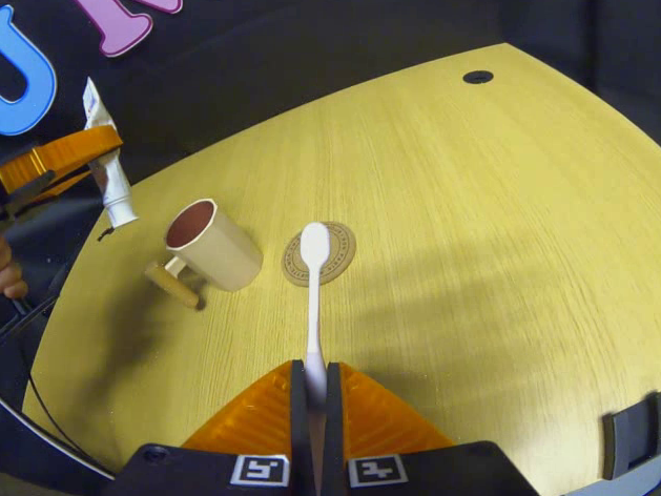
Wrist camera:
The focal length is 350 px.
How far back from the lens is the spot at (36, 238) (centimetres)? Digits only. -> 74.3
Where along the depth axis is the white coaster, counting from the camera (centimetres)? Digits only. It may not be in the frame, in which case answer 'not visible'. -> not visible
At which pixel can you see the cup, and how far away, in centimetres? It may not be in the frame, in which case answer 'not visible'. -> (212, 245), 35.0 cm
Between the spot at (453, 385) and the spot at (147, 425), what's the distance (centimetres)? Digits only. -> 35.0
